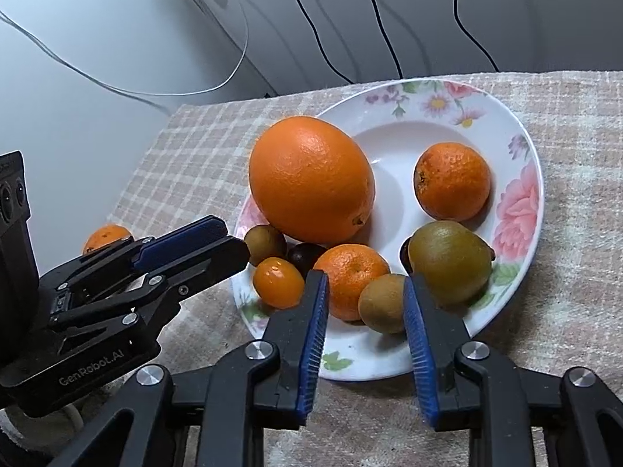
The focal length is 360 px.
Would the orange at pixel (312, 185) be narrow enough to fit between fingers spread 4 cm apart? no
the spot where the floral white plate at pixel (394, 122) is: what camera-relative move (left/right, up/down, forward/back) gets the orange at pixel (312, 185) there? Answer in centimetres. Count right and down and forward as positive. (+4.4, -4.1, +5.5)
